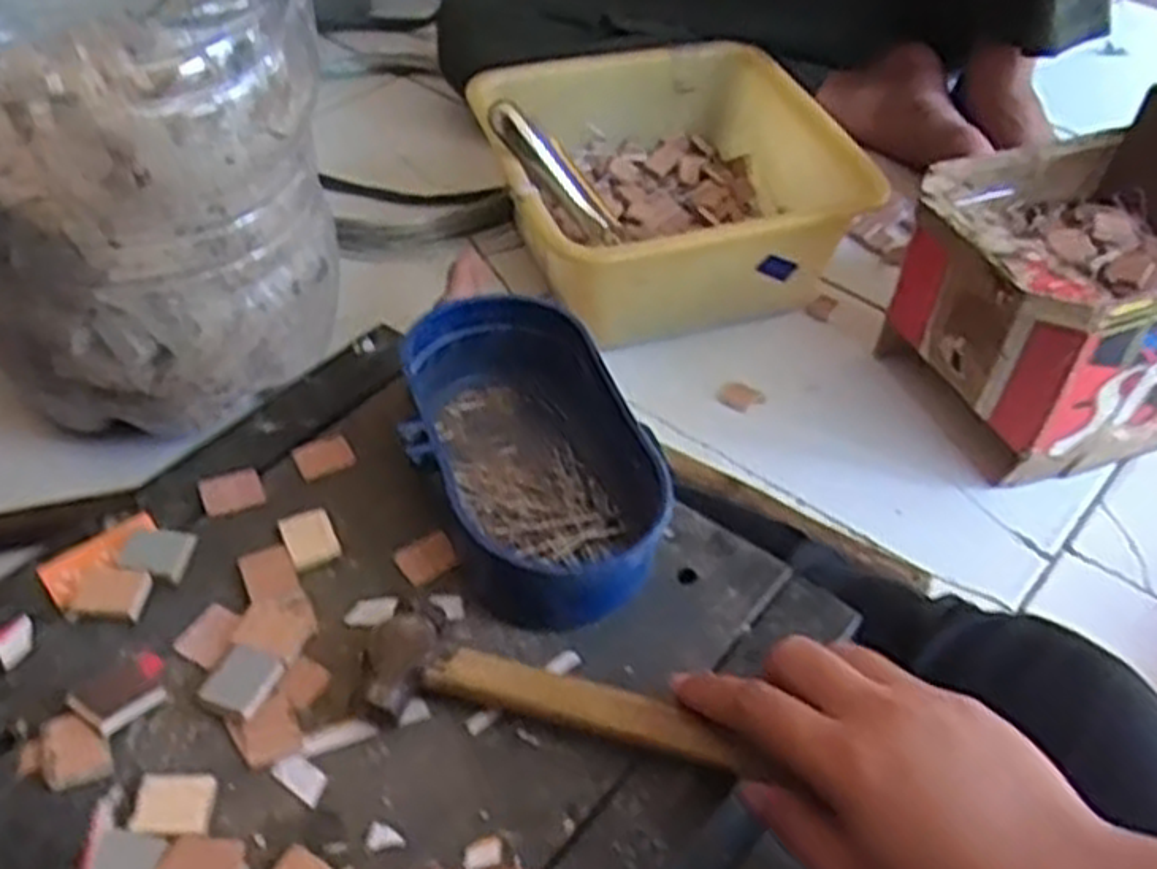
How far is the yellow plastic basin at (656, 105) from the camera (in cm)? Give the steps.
Endpoints: (510, 190), (891, 190)
Real size ≈ 31.0 cm
Size in pixels = 891 − 510 = 381 px
Focal length ≈ 1060 px
Distance from the camera = focal length × real size / size in pixels = 1060 × 31.0 / 381 = 86.2 cm
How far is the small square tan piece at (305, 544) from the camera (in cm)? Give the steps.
Endpoints: (297, 513), (319, 566)
Real size ≈ 2.3 cm
Size in pixels = √((319 − 297)² + (566 − 513)²) = 57 px
Distance from the camera = focal length × real size / size in pixels = 1060 × 2.3 / 57 = 42.8 cm
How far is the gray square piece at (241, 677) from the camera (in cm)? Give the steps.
Endpoints: (266, 652), (216, 712)
Real size ≈ 2.8 cm
Size in pixels = √((266 − 216)² + (712 − 652)²) = 78 px
Distance from the camera = focal length × real size / size in pixels = 1060 × 2.8 / 78 = 38.1 cm
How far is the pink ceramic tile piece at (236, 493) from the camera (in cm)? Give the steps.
Endpoints: (201, 501), (262, 484)
Real size ≈ 2.7 cm
Size in pixels = √((262 − 201)² + (501 − 484)²) = 63 px
Distance from the camera = focal length × real size / size in pixels = 1060 × 2.7 / 63 = 45.4 cm
